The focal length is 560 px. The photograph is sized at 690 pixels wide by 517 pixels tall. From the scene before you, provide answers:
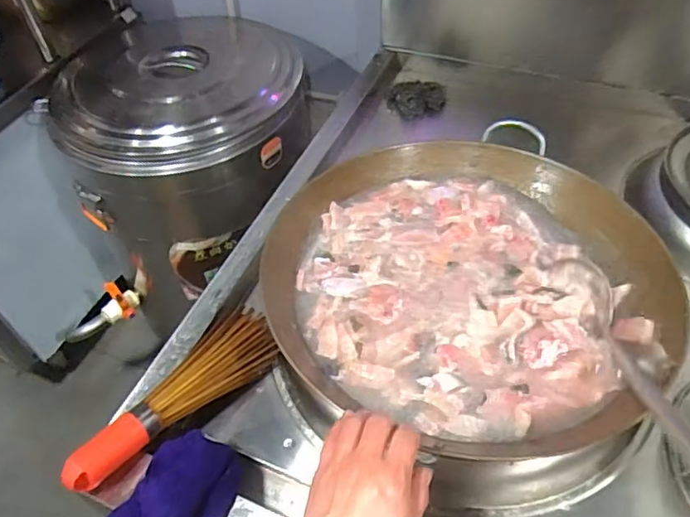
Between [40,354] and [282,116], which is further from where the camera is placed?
[40,354]

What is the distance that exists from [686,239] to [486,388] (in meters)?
0.495

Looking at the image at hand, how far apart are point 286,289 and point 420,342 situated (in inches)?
7.20

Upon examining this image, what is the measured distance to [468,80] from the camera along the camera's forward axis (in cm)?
126.0

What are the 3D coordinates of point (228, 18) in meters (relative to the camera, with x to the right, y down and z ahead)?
(-0.293, -0.603, 1.410)

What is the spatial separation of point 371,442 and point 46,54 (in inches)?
48.08

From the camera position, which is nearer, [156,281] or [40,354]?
[40,354]

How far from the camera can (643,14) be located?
1.135m

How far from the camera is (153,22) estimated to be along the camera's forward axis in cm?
148.4

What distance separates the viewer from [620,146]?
1116mm

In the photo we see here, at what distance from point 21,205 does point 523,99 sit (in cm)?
118.8

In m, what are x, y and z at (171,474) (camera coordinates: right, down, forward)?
(-0.189, 0.234, 0.604)

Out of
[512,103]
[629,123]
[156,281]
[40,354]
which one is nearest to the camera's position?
[629,123]

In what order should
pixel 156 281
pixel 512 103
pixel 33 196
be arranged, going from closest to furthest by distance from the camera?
pixel 512 103 < pixel 33 196 < pixel 156 281

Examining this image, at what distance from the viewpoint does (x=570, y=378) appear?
2.086ft

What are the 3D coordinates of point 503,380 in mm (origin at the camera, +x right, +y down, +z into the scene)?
(178, 138, 642)

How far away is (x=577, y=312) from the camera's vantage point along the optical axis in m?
0.689

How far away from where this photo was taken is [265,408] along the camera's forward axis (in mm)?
776

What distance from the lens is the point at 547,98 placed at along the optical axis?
3.932 ft

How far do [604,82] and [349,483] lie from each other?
1.031 metres

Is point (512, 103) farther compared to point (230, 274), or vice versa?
point (512, 103)

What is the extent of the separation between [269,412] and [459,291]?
30.5 centimetres

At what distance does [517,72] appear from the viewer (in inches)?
48.51
